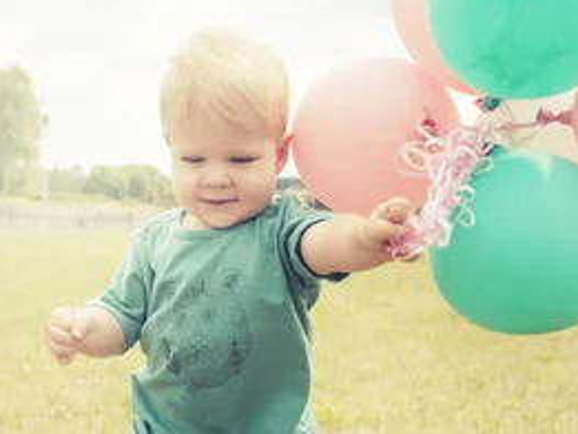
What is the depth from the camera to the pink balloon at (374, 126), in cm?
162.8
